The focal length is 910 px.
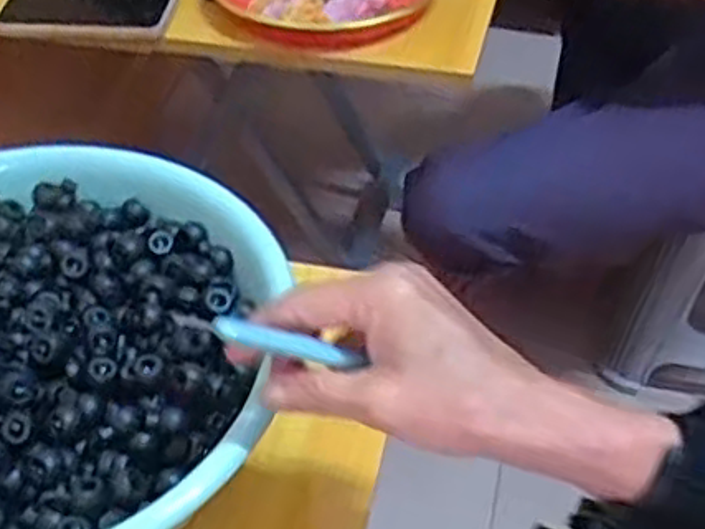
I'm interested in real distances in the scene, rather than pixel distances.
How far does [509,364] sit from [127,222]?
27.0cm

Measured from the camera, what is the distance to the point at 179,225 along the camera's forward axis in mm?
544

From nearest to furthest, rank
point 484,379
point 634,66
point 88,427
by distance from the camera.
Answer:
point 484,379
point 88,427
point 634,66

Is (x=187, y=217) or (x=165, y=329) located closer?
(x=165, y=329)

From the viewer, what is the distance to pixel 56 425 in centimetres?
42.3

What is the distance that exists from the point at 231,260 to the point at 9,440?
163 millimetres

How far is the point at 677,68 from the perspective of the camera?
98.5 cm

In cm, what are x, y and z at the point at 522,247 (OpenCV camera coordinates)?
(15.7, -1.5, 87.6)

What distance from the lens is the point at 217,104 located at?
3.630ft

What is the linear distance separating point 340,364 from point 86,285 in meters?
0.187

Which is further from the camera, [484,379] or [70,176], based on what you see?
[70,176]

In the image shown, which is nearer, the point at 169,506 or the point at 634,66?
the point at 169,506

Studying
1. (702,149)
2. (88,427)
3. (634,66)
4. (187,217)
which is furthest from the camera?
(634,66)

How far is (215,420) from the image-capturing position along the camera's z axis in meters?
0.442

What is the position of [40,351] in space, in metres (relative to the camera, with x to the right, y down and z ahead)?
(-0.158, 0.043, 0.448)

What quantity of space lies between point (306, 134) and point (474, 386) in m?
1.073

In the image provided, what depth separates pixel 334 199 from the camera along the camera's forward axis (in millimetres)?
1449

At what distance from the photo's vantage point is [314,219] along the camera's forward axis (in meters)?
1.205

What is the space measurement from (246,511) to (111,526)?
11.8 centimetres

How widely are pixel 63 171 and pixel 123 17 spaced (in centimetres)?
39.9

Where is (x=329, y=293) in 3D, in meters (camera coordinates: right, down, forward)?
(-0.010, 0.012, 0.369)

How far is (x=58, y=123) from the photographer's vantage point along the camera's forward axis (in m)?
1.165

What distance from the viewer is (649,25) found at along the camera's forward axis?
942 mm
